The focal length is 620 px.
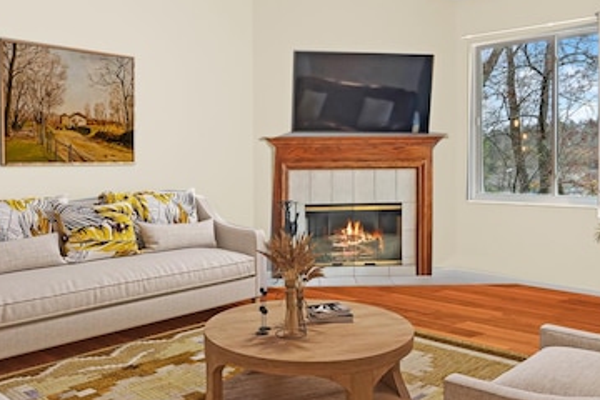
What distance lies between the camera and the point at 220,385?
2.57 metres

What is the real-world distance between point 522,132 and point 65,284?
4.32m

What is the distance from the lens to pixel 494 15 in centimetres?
587

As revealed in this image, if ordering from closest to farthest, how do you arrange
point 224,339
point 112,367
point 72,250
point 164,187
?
point 224,339, point 112,367, point 72,250, point 164,187

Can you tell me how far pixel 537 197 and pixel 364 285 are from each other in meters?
1.84

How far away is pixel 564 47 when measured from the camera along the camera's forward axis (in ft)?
18.3

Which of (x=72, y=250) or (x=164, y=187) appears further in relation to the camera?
(x=164, y=187)

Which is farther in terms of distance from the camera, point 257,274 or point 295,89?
point 295,89

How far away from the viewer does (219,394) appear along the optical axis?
258cm

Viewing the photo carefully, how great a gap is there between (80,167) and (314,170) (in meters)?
2.14

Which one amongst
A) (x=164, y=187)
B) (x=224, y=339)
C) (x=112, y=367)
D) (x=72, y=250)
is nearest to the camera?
(x=224, y=339)

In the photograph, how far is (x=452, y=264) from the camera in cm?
620

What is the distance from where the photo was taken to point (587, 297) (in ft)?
17.2

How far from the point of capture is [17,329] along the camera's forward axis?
3.26m

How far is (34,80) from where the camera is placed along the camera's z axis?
164 inches

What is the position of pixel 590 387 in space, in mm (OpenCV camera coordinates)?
(862, 555, 1875)

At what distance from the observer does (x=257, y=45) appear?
5.62 m

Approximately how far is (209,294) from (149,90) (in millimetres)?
1730

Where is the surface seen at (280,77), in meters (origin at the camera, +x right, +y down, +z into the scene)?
(-0.18, -1.13, 5.66)

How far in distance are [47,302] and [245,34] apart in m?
3.11

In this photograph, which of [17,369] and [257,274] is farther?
[257,274]

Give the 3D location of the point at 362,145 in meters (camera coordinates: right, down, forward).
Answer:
(0.58, -0.51, 5.78)

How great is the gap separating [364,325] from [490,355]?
121 centimetres
